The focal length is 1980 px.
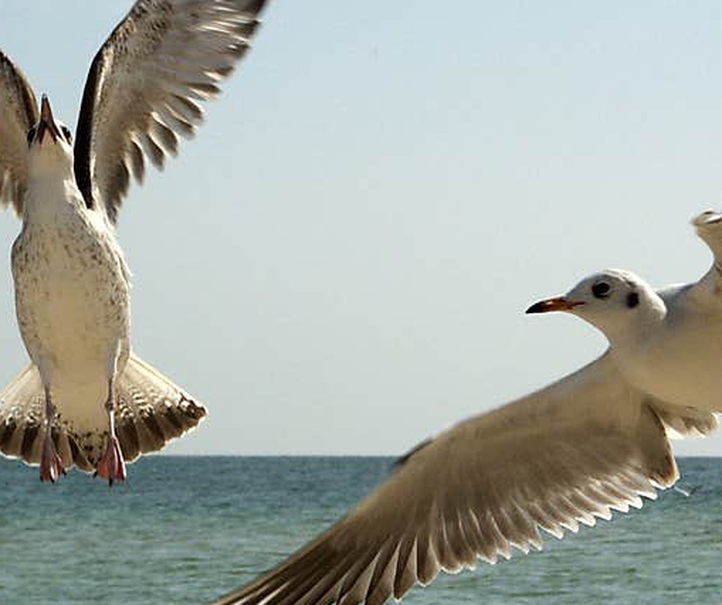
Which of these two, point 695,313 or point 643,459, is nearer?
point 695,313

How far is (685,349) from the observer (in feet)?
19.5

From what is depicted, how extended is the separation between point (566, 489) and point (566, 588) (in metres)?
20.3

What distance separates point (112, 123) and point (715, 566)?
84.2 feet

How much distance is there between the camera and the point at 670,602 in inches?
984

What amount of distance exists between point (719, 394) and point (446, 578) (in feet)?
69.9

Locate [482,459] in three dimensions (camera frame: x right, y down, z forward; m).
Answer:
(0.44, 0.57, 7.15)

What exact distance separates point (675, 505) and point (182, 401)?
1770 inches

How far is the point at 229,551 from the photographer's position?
117 ft

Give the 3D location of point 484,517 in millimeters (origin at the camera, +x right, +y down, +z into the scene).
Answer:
(448, 783, 7207)

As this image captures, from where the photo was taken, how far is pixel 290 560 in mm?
7050

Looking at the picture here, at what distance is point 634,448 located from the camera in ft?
23.4

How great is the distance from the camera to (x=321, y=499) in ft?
202

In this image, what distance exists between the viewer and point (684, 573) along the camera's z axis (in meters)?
29.4

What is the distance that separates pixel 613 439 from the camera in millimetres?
7123

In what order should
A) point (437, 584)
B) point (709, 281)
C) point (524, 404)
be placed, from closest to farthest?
point (709, 281)
point (524, 404)
point (437, 584)

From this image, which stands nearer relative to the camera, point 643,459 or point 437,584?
point 643,459

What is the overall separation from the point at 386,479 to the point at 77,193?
1480 mm

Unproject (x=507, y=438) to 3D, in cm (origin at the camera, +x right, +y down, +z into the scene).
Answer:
(52, 49, 709)

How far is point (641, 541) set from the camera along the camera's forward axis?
36599 millimetres

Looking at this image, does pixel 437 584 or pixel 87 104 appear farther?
pixel 437 584

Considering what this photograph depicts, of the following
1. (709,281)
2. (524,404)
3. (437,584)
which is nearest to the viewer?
(709,281)

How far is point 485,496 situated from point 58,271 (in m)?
1.75
